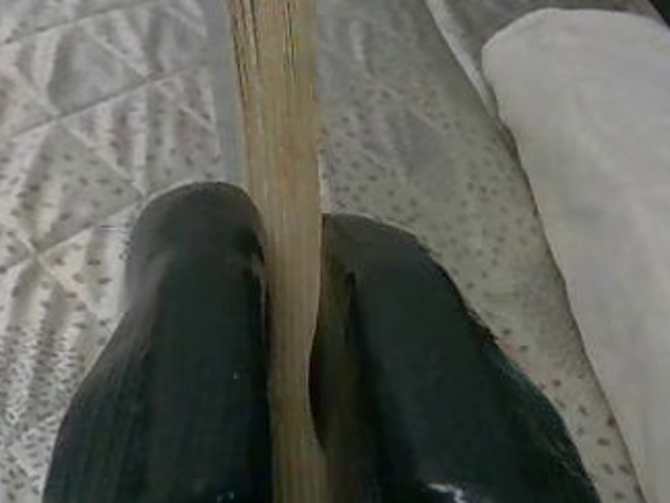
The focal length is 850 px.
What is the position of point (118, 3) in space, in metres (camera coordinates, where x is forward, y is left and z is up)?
(0.727, 0.195, 0.224)

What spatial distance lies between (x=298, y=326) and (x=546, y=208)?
0.64 meters

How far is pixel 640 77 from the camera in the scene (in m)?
0.69

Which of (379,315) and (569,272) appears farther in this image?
(569,272)

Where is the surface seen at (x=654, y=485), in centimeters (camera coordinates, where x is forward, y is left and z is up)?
(55.0, -19.0, -14.0)

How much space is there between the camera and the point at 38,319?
0.49 m

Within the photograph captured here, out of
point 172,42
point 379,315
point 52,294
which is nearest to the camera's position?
point 379,315

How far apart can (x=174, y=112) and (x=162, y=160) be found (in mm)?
59

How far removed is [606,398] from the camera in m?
0.61

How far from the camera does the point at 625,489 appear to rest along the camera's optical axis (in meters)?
0.57

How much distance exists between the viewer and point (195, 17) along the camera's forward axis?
753 mm

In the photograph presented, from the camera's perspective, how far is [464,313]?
0.246 feet

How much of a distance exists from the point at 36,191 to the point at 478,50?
0.52 m

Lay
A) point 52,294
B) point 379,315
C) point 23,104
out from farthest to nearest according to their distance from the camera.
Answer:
point 23,104
point 52,294
point 379,315

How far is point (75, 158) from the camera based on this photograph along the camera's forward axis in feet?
1.91

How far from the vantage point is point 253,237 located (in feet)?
0.26

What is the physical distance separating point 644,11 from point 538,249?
20.46 inches

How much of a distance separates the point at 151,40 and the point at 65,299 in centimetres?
29.5

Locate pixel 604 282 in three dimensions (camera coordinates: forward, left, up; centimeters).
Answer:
(61.4, -18.4, -2.0)

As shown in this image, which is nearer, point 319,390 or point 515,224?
point 319,390

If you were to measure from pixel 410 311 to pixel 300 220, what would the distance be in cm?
1.8

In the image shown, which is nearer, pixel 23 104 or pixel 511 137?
pixel 23 104

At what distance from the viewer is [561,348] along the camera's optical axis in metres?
0.64
